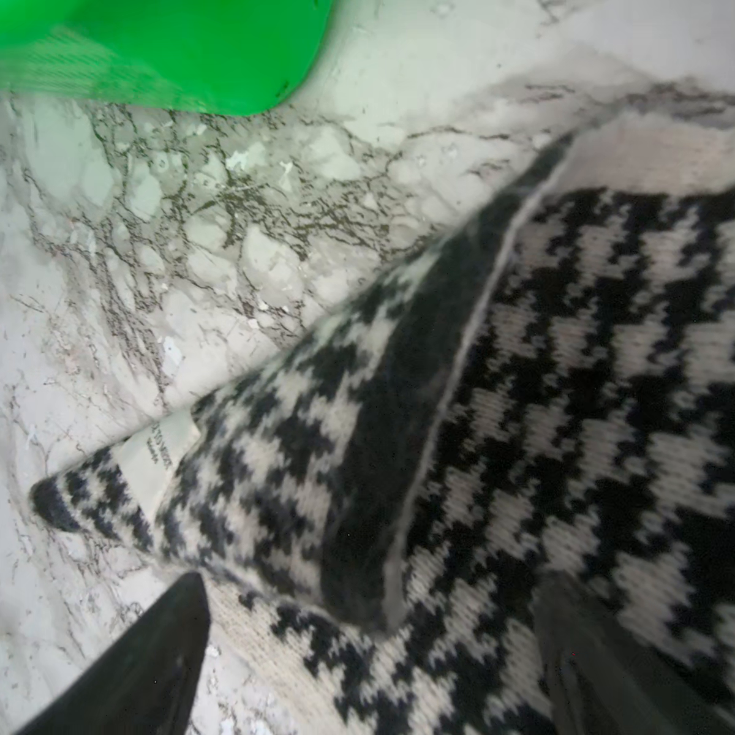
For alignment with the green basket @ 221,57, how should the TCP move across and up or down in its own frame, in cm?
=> left by 4.7, then up by 11.2
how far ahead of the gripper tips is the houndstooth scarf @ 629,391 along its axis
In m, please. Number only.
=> 0.025
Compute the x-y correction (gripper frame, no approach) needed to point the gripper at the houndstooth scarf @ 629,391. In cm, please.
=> right by 6.5, then up by 3.7
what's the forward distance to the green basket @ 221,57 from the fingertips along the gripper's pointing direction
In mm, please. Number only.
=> 98
